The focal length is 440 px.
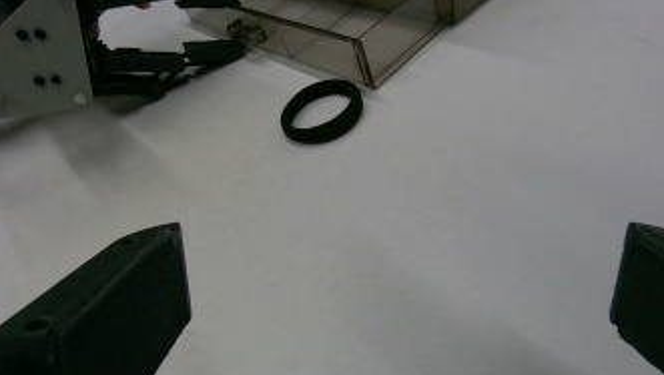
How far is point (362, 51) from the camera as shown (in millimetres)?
225

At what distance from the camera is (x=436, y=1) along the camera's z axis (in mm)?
251

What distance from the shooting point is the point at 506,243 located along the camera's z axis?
0.154 meters

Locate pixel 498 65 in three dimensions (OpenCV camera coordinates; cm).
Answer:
(8.8, -6.5, 22.8)

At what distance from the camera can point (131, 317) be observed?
73 mm

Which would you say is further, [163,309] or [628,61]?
[628,61]

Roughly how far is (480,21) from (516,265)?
0.174 metres

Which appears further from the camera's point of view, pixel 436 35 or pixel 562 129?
pixel 436 35

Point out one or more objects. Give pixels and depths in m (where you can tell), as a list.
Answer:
- handle (247, 31): 0.304 m
- ring (321, 111)

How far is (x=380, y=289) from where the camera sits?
15.6 cm

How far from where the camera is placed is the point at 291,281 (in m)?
0.170

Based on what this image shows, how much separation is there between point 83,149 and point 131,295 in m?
0.256

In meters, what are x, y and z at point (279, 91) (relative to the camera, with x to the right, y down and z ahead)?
(-0.031, -0.058, 0.271)

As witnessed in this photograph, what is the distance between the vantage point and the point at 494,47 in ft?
0.789

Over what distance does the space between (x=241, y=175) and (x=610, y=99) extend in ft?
0.582

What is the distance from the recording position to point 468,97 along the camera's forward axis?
217 millimetres

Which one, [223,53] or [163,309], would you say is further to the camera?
[223,53]

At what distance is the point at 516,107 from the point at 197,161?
6.60 inches
